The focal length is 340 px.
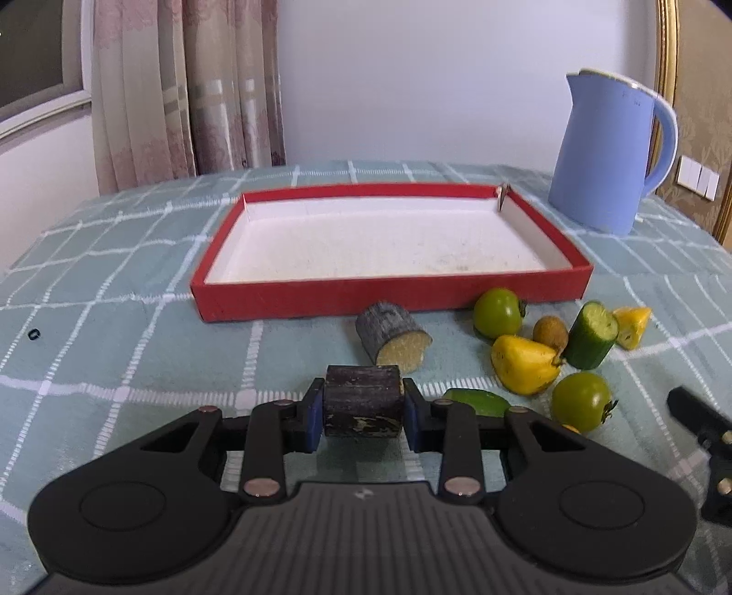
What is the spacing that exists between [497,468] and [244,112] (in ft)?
3.630

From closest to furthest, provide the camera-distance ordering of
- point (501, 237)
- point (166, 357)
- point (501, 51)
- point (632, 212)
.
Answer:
point (166, 357)
point (501, 237)
point (632, 212)
point (501, 51)

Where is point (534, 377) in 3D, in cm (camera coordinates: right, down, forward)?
(10.0, 4.3, 17.8)

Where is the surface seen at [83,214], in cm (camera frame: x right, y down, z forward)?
(-49.7, -15.9, 44.3)

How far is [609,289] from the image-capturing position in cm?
28.0

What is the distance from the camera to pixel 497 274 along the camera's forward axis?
0.225 metres

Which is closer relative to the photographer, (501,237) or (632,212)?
(501,237)

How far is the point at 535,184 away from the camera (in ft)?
1.722

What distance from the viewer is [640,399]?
0.175m

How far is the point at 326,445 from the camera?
16.5cm

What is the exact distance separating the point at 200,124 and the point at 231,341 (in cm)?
78.2

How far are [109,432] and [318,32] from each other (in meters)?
1.288

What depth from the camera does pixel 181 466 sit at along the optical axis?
6.1cm

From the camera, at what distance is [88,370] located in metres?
0.189

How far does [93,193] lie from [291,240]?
775mm

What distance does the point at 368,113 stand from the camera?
42.98 inches

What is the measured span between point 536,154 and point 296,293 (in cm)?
123.5

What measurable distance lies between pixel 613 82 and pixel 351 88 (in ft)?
3.177

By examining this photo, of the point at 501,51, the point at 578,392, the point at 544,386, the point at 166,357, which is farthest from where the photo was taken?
the point at 501,51

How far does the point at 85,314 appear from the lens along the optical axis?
239 millimetres

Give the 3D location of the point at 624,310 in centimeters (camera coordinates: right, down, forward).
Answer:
(21.4, 0.5, 22.0)

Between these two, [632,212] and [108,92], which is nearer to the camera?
[632,212]

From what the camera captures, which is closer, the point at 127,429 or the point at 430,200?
the point at 127,429
